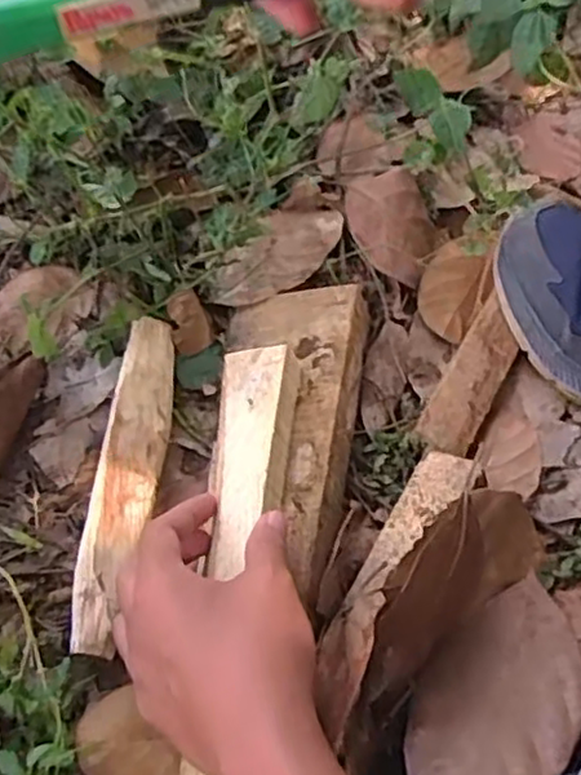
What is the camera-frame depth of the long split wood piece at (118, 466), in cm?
46.8
